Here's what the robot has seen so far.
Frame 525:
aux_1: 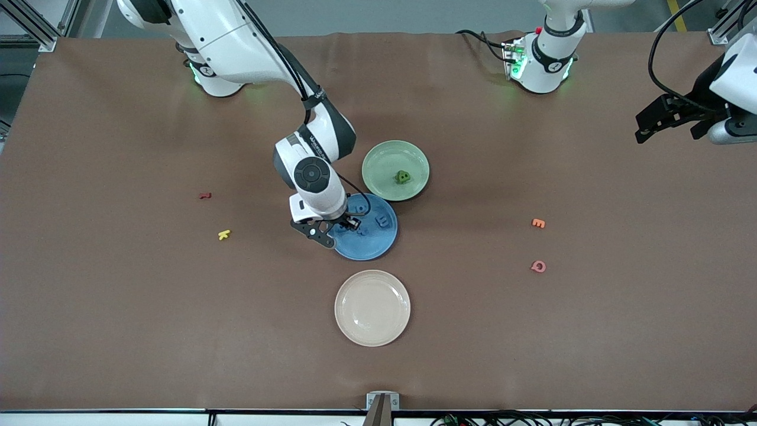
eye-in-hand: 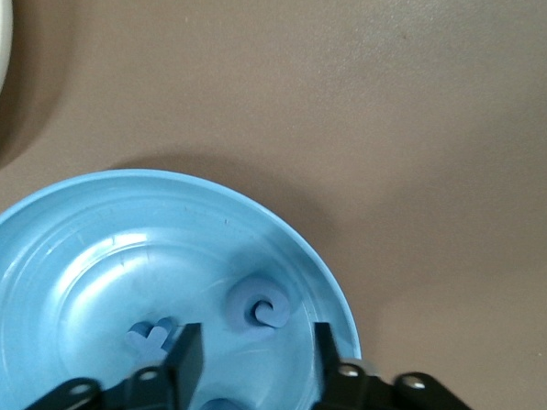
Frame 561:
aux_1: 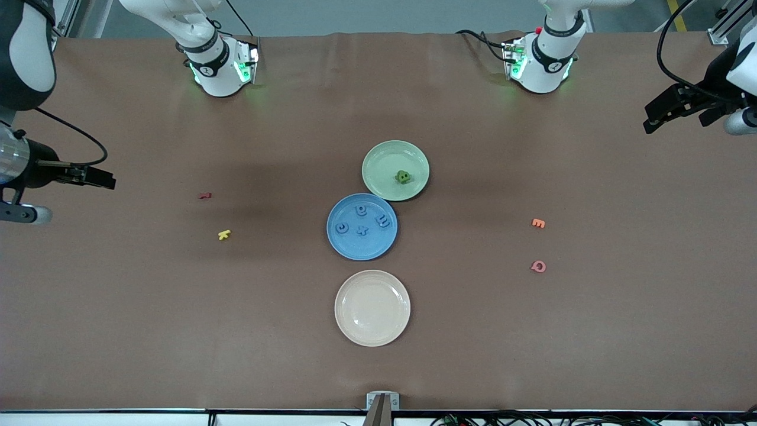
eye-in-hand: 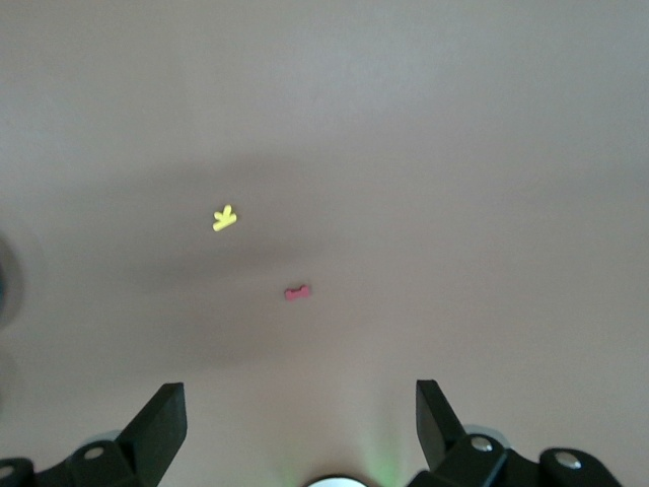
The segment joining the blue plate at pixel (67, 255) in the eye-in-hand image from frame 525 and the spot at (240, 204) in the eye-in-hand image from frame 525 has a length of 9.5 centimeters.
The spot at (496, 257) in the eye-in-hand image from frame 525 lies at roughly 18.1 centimeters from the camera.
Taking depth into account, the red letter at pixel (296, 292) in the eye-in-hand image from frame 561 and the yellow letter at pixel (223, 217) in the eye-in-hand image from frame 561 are 14.5 centimeters apart.
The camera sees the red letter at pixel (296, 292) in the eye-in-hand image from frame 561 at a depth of 55.7 centimeters.
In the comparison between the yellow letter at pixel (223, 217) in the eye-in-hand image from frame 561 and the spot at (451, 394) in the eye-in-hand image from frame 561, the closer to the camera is the yellow letter at pixel (223, 217) in the eye-in-hand image from frame 561.
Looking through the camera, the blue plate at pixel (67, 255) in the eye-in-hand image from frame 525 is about 17.8 centimeters away.
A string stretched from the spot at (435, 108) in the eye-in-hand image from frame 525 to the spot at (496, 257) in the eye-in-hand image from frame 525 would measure 8.4 centimeters.
